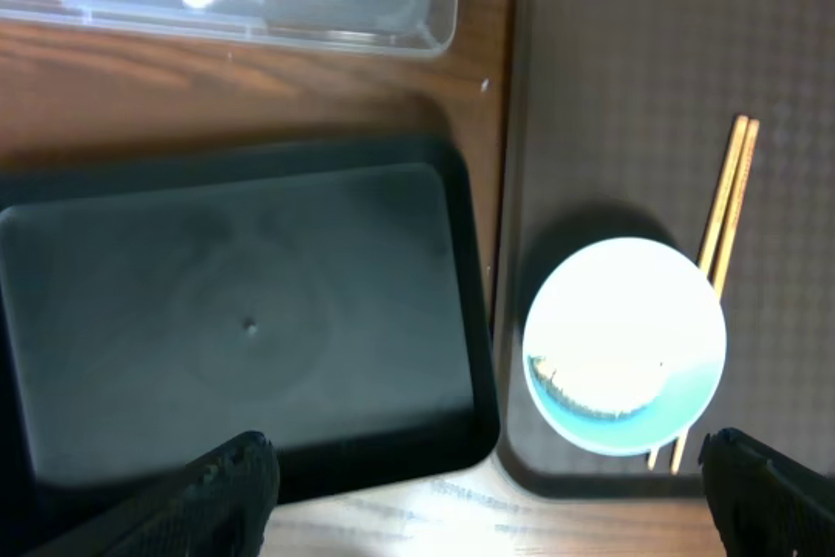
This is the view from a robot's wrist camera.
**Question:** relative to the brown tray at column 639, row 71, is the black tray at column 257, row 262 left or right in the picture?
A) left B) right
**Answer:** A) left

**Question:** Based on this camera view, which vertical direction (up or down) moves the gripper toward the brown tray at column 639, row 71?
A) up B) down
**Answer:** A) up

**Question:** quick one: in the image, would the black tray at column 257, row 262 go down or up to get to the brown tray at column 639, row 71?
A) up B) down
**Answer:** A) up

